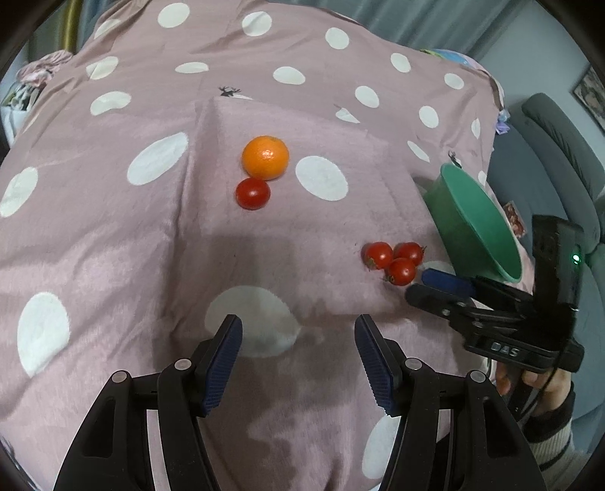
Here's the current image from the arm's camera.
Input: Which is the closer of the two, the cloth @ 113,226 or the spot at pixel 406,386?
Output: spot at pixel 406,386
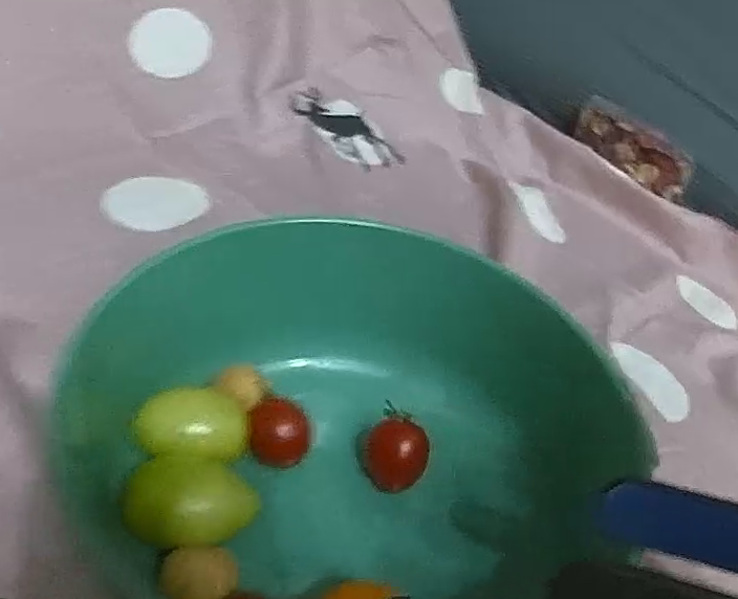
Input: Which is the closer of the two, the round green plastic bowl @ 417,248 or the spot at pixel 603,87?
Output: round green plastic bowl @ 417,248
